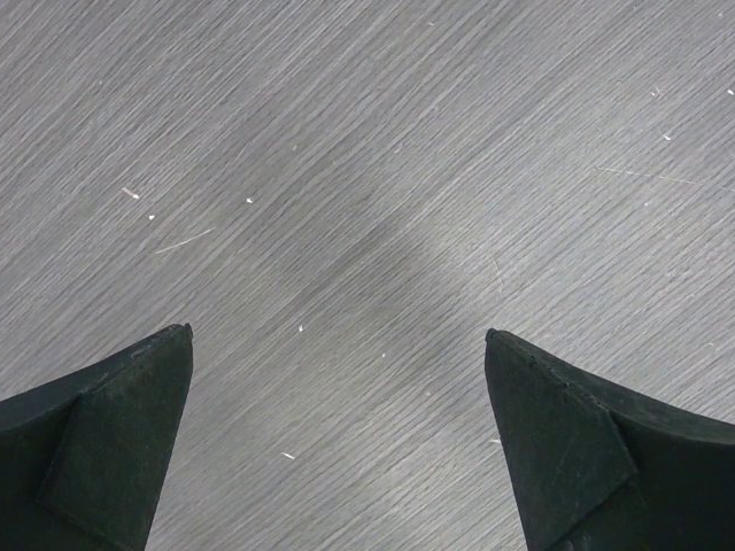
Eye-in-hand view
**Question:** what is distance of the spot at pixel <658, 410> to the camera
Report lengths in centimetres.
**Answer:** around 8.7 cm

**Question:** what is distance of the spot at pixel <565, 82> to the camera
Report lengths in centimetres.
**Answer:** around 24.6 cm

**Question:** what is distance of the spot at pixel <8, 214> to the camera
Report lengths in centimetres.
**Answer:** around 27.1 cm

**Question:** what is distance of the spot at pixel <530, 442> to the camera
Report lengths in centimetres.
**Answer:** around 11.5 cm

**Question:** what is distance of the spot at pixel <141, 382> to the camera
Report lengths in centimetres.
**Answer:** around 11.0 cm

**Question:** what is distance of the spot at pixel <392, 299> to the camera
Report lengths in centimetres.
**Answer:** around 25.7 cm

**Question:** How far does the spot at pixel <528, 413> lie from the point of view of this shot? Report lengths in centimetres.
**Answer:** around 11.6 cm

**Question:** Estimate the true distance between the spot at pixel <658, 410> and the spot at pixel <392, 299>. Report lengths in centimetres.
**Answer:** around 17.4 cm

